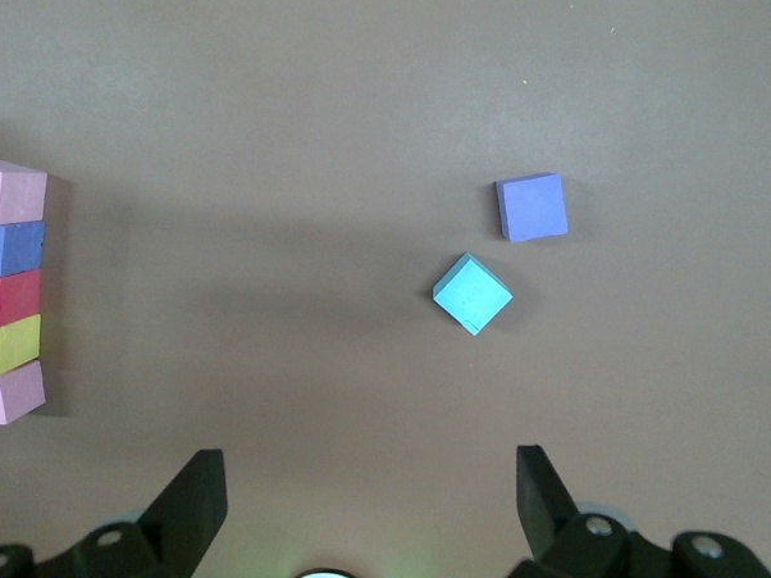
tool-frame up/down offset to the purple block at <532, 200>: Up by 0.092 m
the light blue block at <469, 292> lateral displacement: Right by 0.082 m
the purple block at <532, 200> lateral position vs fingertips: Right by 0.142 m
depth of the light blue block at <469, 292>: 0.524 m
axial distance tip to the purple block at <532, 200>: 0.347 m
